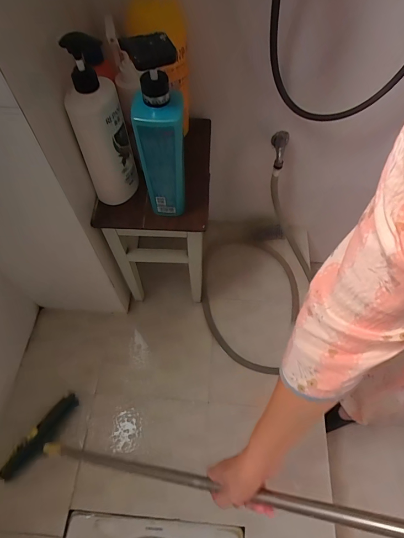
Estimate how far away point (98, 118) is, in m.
0.505
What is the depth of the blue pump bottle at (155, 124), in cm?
49.4
